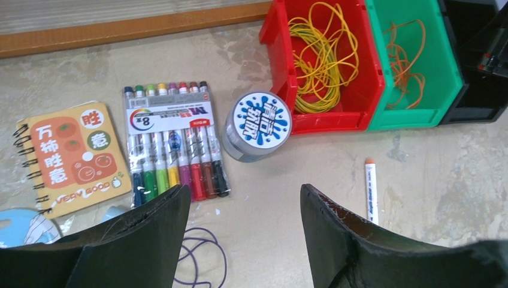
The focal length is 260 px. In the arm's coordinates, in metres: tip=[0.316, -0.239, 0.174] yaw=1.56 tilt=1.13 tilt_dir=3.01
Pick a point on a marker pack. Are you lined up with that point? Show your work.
Marker pack: pixel (175, 157)
Where the gripper would land if it went straight down: (215, 206)
Gap right in the image ≈ -0.049 m
Gap up in the image ≈ 0.050 m
Image right, in the arm's axes = (cos(yaw), sin(yaw)) = (cos(1.56), sin(1.56)) = (0.011, 1.000)
Image up, in the arm's axes = (-sin(yaw), cos(yaw)) = (-1.000, 0.011)
Move = gap right × image right + gap up × image up = -0.049 × (0.011, 1.000) + 0.050 × (-1.000, 0.011) = (-0.051, -0.048) m
New position = tip + move = (0.316, -0.239) + (-0.051, -0.048) = (0.265, -0.287) m
Length of the move = √((-0.051)² + (-0.048)²) = 0.070 m
Lined up (within 0.02 m)? 0.070 ≥ 0.02, so no
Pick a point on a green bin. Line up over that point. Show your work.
Green bin: pixel (434, 65)
Where the gripper would land if it went straight down: (215, 206)
Gap right in the image ≈ 0.283 m
Gap up in the image ≈ 0.189 m
Image right, in the arm's axes = (cos(yaw), sin(yaw)) = (cos(1.56), sin(1.56)) = (0.011, 1.000)
Image up, in the arm's axes = (-sin(yaw), cos(yaw)) = (-1.000, 0.011)
Move = gap right × image right + gap up × image up = 0.283 × (0.011, 1.000) + 0.189 × (-1.000, 0.011) = (-0.186, 0.285) m
New position = tip + move = (0.316, -0.239) + (-0.186, 0.285) = (0.130, 0.046) m
Length of the move = √((-0.186)² + 0.285²) = 0.340 m
Lined up before the move (within 0.02 m)? 0.340 ≥ 0.02, so no
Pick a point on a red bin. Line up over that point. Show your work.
Red bin: pixel (348, 118)
Where the gripper would land if it went straight down: (215, 206)
Gap right in the image ≈ 0.152 m
Gap up in the image ≈ 0.106 m
Image right, in the arm's axes = (cos(yaw), sin(yaw)) = (cos(1.56), sin(1.56)) = (0.011, 1.000)
Image up, in the arm's axes = (-sin(yaw), cos(yaw)) = (-1.000, 0.011)
Move = gap right × image right + gap up × image up = 0.152 × (0.011, 1.000) + 0.106 × (-1.000, 0.011) = (-0.104, 0.153) m
New position = tip + move = (0.316, -0.239) + (-0.104, 0.153) = (0.212, -0.086) m
Length of the move = √((-0.104)² + 0.153²) = 0.185 m
Lined up before the move (within 0.02 m)? 0.185 ≥ 0.02, so no
